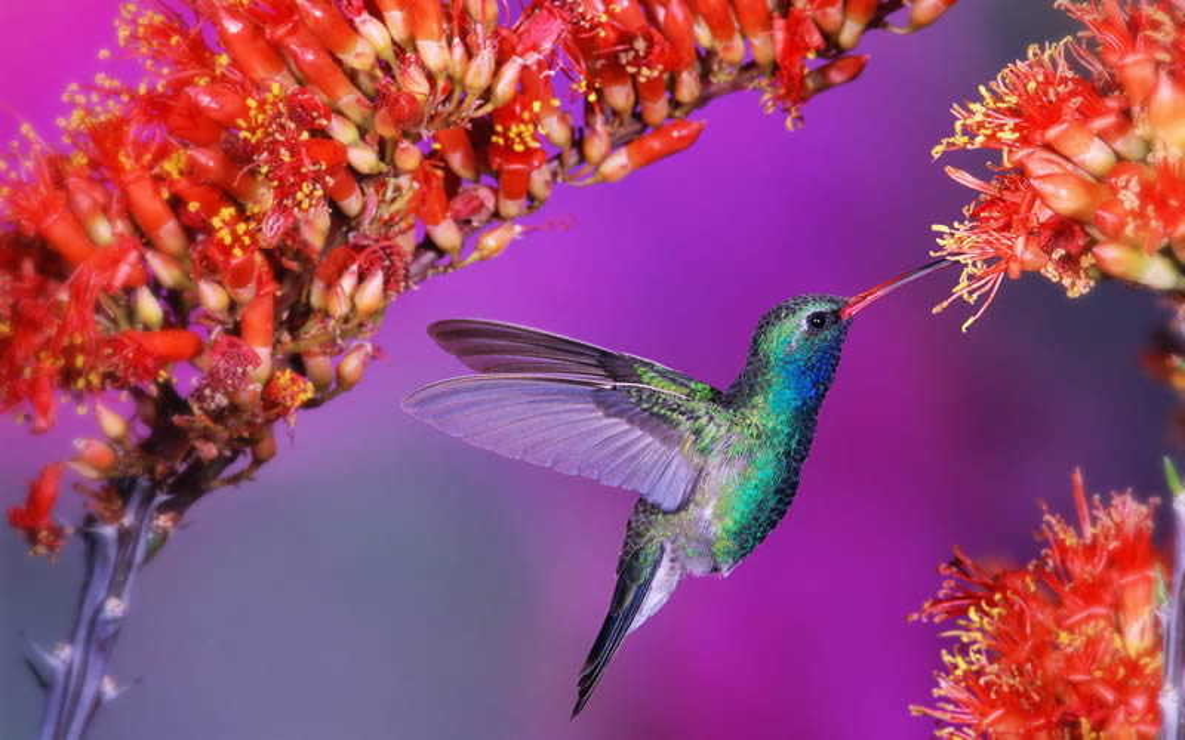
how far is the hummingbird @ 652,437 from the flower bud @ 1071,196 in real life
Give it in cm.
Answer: They're about 8.0 centimeters apart.
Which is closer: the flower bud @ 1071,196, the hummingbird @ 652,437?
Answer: The closer one is the flower bud.
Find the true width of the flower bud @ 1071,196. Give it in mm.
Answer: 6 millimeters or so.
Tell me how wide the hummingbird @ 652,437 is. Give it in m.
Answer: It's about 0.068 meters across.
